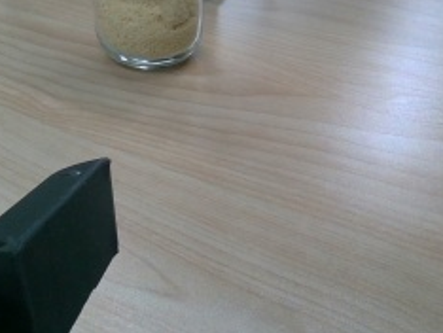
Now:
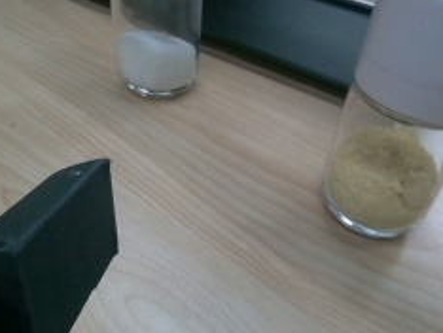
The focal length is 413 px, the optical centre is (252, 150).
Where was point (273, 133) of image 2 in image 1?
[70, 9]
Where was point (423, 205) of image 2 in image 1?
[182, 24]
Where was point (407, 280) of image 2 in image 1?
[179, 97]
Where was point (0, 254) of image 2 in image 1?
on the gripper
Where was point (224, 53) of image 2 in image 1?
out of view
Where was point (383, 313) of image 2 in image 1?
[147, 120]
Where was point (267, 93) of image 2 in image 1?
out of view
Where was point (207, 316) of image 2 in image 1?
out of view
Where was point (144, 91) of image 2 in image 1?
out of view
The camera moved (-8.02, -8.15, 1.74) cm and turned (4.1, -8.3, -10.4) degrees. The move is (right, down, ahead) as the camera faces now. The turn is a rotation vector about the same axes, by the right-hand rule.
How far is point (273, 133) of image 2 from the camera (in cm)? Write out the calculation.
Same point in image 1: (70, 9)
Lens distortion: small
With the camera's turn undone = (70, 9) rotated by (-4.1, 8.3, 10.4) degrees = (164, 24)
Parallax in x = 164 - 273 = -109 px
Pixels from centre = 164 - 252 = -88 px
Depth = (focal length * move right - pixels from centre * move ahead) / parallax = (413 * (-8.02) - (-88) * 1.74) / (-109) = (-3312.26 - (-153.12)) / (-109) = -3159.14 / (-109) = 29.0 cm
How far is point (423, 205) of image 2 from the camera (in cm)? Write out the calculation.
Same point in image 1: (182, 24)
Lens distortion: small
With the camera's turn undone = (182, 24) rotated by (-4.1, 8.3, 10.4) degrees = (263, 52)
Parallax in x = 263 - 423 = -160 px
Pixels from centre = 263 - 252 = 11 px
Depth = (focal length * move right - pixels from centre * move ahead) / parallax = (413 * (-8.02) - 11 * 1.74) / (-160) = (-3312.26 - 19.14) / (-160) = -3331.4 / (-160) = 20.8 cm
